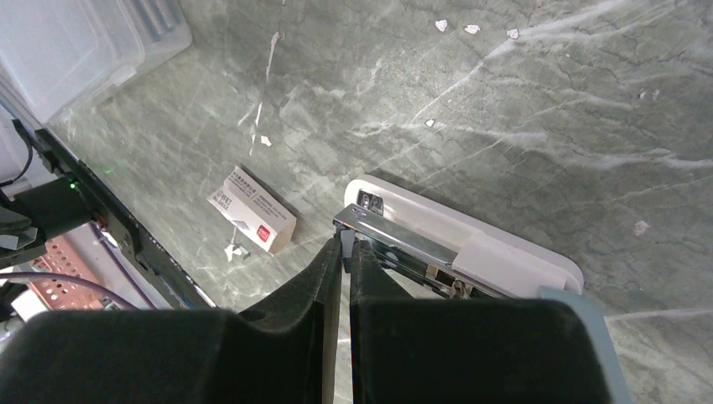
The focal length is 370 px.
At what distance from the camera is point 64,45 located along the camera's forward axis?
0.200m

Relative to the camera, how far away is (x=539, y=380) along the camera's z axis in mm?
29

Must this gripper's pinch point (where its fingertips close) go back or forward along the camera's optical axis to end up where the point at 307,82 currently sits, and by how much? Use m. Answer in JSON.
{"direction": "forward", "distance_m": 0.022}

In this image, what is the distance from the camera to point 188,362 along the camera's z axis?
1.19 inches

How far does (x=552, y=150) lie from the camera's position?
12.2 centimetres

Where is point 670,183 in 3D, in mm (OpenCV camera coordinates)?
(91, -5, 107)

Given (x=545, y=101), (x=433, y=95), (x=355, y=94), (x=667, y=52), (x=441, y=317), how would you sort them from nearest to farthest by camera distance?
(x=441, y=317)
(x=667, y=52)
(x=545, y=101)
(x=433, y=95)
(x=355, y=94)

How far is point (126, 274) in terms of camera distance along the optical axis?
551mm

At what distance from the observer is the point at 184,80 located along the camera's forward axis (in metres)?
0.229

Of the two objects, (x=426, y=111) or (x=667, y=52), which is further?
(x=426, y=111)

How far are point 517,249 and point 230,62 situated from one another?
17.0 centimetres

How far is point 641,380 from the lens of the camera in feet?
0.467

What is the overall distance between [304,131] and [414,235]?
0.080m

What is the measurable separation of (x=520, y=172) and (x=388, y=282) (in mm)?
70

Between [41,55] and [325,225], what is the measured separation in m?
0.211

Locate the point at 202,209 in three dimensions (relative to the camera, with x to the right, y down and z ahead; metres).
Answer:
(-0.133, 0.007, 0.302)

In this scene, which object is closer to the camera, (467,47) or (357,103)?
(467,47)

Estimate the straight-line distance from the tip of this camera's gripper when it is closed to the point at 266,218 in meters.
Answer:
0.088

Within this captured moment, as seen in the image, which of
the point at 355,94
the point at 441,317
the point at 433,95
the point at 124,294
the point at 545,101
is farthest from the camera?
the point at 124,294

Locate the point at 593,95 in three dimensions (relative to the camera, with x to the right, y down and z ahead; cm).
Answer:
(6.9, -3.1, 10.8)

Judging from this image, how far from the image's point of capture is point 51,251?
0.690m

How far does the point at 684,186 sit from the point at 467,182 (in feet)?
0.218

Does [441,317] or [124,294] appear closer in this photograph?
[441,317]

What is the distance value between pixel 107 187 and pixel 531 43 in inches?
18.86

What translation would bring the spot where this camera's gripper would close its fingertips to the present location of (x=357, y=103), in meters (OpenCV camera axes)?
(0.003, -0.061, 0.010)

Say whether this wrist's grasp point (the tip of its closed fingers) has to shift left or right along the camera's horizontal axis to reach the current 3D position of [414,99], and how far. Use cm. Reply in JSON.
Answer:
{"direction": "right", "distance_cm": 2.6}

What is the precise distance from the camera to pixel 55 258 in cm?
68.8
